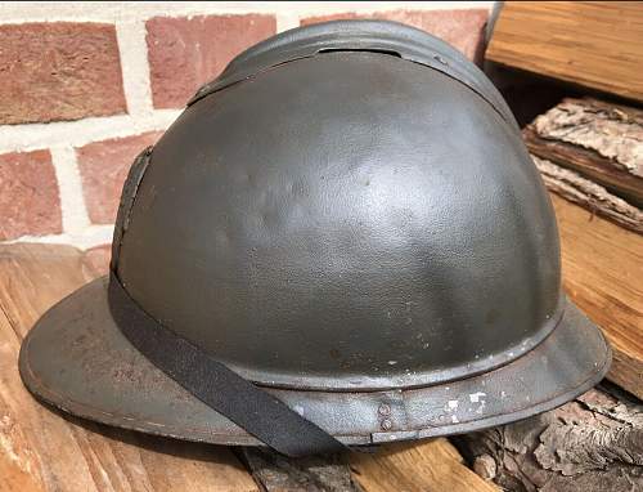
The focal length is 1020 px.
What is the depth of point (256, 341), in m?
0.460
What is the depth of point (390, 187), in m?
0.455
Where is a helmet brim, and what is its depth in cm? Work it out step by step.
Location: (158, 406)
Opposite edges: (25, 375), (585, 390)
Apparent size = sqrt((585 - 25)^2 + (390 - 375)^2) = 560 px
Physical size: about 26.2 cm
Depth = focal length * physical size / apparent size = 1020 * 26.2 / 560 = 47.7 cm
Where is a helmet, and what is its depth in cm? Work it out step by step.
Location: (328, 258)
Opposite edges: (25, 340), (549, 201)
Apparent size = sqrt((549 - 25)^2 + (340 - 201)^2) = 542 px
Physical size: about 24.8 cm
Depth = focal length * physical size / apparent size = 1020 * 24.8 / 542 = 46.7 cm
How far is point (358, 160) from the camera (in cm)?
45.8
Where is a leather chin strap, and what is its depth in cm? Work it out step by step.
Location: (219, 381)
Opposite edges: (108, 299), (340, 451)
Apparent size = sqrt((340 - 108)^2 + (451 - 299)^2) = 277 px
Physical size: about 12.5 cm
Depth = focal length * physical size / apparent size = 1020 * 12.5 / 277 = 46.0 cm
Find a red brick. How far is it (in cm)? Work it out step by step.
Location: (434, 23)
Opposite edges: (301, 19), (482, 31)
Apparent size = sqrt((482 - 301)^2 + (31 - 19)^2) = 181 px
Physical size: about 13.0 cm
Depth = focal length * physical size / apparent size = 1020 * 13.0 / 181 = 73.3 cm
